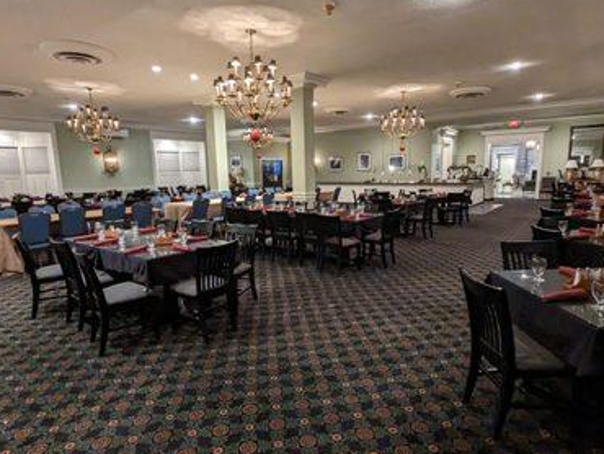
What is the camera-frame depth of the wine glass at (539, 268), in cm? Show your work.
Edge pixels: (539, 255), (535, 282)
Actual size across the line of sight: about 17.5 cm
Size in the image = sqrt((539 - 535)^2 + (282 - 255)^2) = 27 px
Focal length: about 370 px
Depth = focal length * actual size / size in the image = 370 * 17.5 / 27 = 239.8 cm
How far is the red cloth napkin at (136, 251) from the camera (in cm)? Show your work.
Edge pixels: (122, 252), (147, 247)
Actual size across the line of sight: about 25.9 cm
Size in the image = sqrt((147 - 122)^2 + (252 - 247)^2) = 25 px
Depth = focal length * actual size / size in the image = 370 * 25.9 / 25 = 383.3 cm
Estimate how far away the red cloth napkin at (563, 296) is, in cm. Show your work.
Edge pixels: (542, 295), (589, 295)
Actual size across the line of sight: about 25.8 cm
Size in the image = 589 - 542 = 47 px
Depth = focal length * actual size / size in the image = 370 * 25.8 / 47 = 203.1 cm
